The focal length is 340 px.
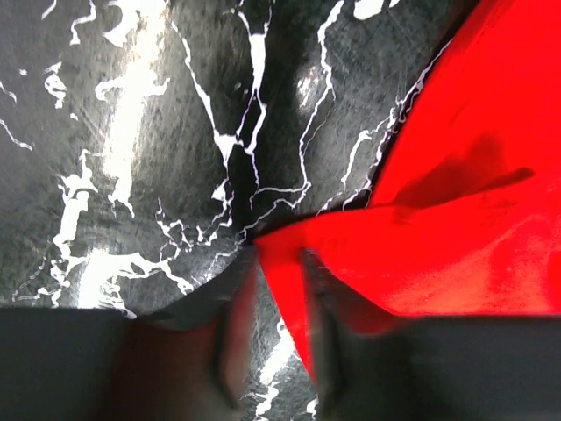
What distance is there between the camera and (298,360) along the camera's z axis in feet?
0.637

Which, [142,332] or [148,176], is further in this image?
[148,176]

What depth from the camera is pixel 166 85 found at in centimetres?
11.3

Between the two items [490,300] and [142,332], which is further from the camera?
[490,300]

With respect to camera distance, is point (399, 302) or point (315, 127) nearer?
point (315, 127)

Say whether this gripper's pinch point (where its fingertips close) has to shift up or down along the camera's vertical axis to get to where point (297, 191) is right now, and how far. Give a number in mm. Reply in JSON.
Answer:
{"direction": "up", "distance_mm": 28}

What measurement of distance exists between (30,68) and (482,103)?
156 millimetres

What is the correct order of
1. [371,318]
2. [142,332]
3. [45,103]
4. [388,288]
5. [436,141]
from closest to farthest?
[142,332]
[371,318]
[45,103]
[436,141]
[388,288]

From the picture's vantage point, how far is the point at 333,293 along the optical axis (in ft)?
0.306

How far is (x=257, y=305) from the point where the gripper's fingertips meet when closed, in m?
0.034

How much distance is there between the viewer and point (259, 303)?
16.8 cm

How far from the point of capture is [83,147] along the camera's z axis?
120mm

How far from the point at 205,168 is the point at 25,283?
0.315 ft

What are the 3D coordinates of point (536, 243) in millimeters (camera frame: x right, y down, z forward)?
(121, 14, 160)

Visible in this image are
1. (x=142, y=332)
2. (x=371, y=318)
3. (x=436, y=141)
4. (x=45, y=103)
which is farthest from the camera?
(x=436, y=141)

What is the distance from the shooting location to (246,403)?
21.0cm

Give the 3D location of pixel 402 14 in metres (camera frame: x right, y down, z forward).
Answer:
(0.040, -0.065, 0.111)

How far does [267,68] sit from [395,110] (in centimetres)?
5.0

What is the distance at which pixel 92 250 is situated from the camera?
142mm

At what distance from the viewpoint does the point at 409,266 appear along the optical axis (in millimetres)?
154

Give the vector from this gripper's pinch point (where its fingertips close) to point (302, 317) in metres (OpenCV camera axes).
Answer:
(0.012, 0.032, 0.021)

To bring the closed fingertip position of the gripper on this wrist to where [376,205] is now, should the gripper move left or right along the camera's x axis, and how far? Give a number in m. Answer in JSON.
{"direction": "right", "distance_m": 0.042}

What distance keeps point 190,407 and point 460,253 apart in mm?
134

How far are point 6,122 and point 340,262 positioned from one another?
135mm

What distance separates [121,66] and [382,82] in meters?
0.088

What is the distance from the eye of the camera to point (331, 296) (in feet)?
0.298

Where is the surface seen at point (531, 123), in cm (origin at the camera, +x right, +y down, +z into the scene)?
(9.7, -3.5, 13.1)
